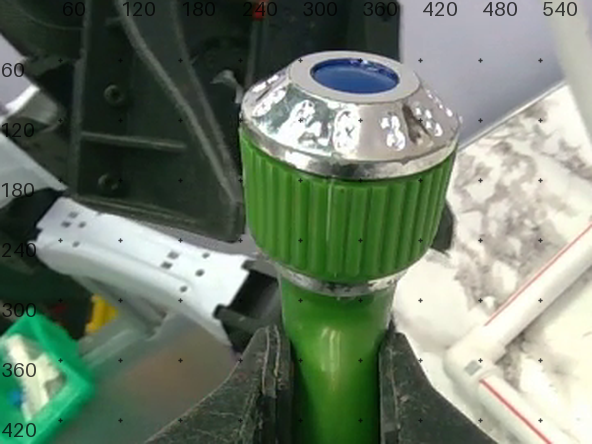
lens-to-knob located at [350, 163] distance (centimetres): 9.8
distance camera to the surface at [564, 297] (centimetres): 50.3
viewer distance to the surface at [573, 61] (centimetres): 41.5
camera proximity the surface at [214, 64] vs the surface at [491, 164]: surface at [214, 64]
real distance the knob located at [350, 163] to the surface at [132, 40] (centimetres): 13.2
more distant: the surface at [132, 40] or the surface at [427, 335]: surface at [427, 335]
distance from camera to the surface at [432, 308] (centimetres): 58.7
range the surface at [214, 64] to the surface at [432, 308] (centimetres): 38.5
